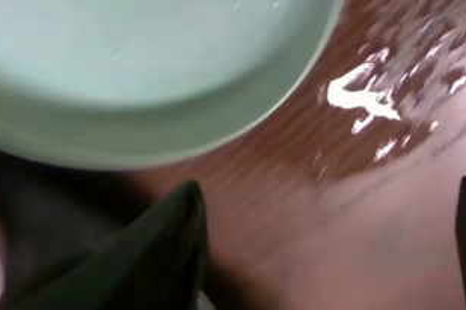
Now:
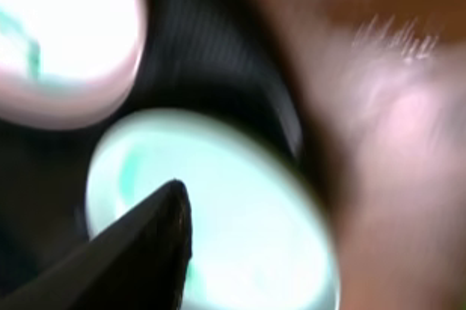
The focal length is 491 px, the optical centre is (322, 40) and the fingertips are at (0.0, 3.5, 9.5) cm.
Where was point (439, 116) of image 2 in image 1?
[367, 241]
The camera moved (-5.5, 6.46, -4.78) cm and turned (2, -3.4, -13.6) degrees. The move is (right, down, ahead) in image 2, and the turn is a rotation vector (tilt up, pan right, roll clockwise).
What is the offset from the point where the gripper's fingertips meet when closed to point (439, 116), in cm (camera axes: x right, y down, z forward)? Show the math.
Same point in image 1: (367, 241)
Lens distortion: small
Without the rotation = (367, 241) rotated by (-2, 3.4, 13.6) degrees = (345, 271)
Parallax in y = 271 − 116 = 155 px
Pixels from centre = 271 − 40 = 231 px
Depth = (focal length × move down − pixels from centre × move ahead) / parallax = (491 × 6.46 − 231 × (-4.78)) / 155 = (3171.86 − (-1104.18)) / 155 = 4276.04 / 155 = 27.6 cm
Right of the camera = (x − centre x) × depth / focal length = (439 − 322) × 27.6 / 491 = 6.6 cm
Down from the camera = (y − centre y) × depth / focal length = (116 − 40) × 27.6 / 491 = 4.3 cm
From the fingertips = (right, down, depth) − fingertips = (6.6, 4.3, 27.6) − (0.0, 3.5, 9.5) = (6.6, 0.8, 18.1) cm
Between the fingers? no
